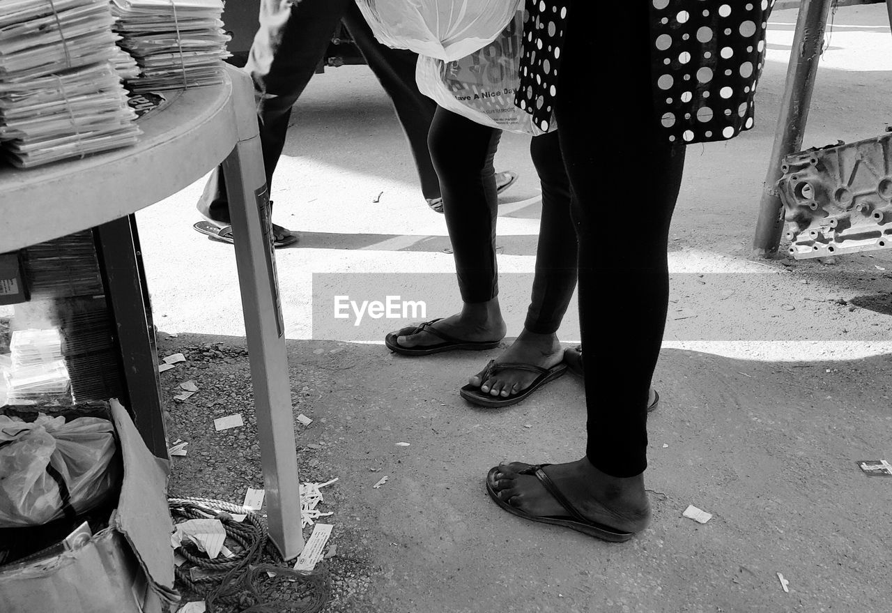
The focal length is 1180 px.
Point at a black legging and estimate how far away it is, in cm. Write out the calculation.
Location: (480, 217)
Opposite edges: (440, 108), (558, 326)
Span in the image = √((558 - 440)² + (326 - 108)²) = 248 px
Real span ≈ 44.1 cm
Distance = focal length · real span / span in the image = 1180 · 44.1 / 248 = 209.8 cm
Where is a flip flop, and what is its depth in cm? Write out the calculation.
Location: (563, 501)
Opposite edges: (488, 475), (625, 541)
Span in the image = √((625 - 488)² + (541 - 475)²) = 152 px
Real span ≈ 22.7 cm
Distance = focal length · real span / span in the image = 1180 · 22.7 / 152 = 176.2 cm
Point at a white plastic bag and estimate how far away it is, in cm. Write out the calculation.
Location: (481, 82)
Opposite edges: (414, 75), (556, 123)
Span in the image = √((556 - 414)² + (123 - 75)²) = 150 px
Real span ≈ 23.3 cm
Distance = focal length · real span / span in the image = 1180 · 23.3 / 150 = 183.3 cm
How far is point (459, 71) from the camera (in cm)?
186.2
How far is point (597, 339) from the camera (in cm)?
164.3
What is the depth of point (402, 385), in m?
2.174
